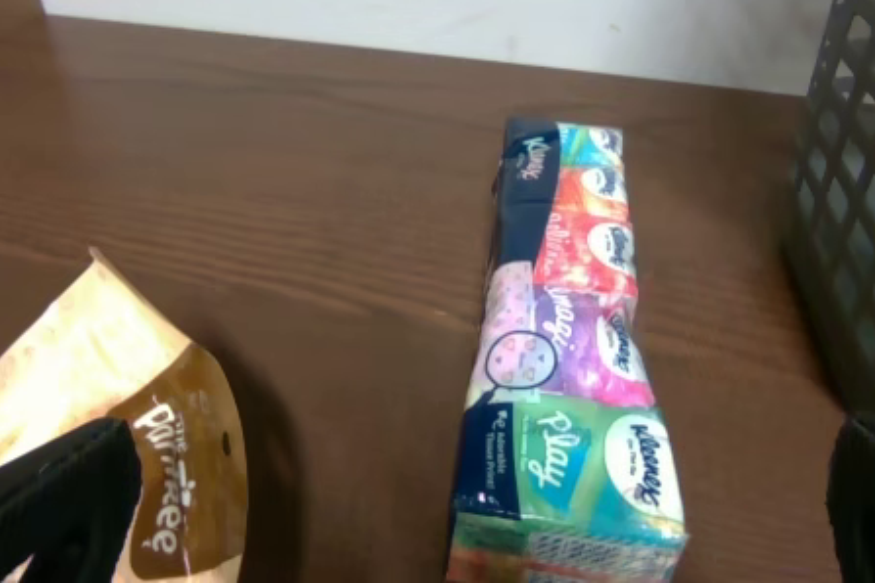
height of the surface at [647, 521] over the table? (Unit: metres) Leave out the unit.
0.057

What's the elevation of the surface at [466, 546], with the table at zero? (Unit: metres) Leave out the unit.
0.039

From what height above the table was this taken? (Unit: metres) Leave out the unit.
0.243

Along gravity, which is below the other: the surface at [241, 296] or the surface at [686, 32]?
surface at [241, 296]

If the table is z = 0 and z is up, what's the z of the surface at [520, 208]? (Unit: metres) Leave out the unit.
0.062

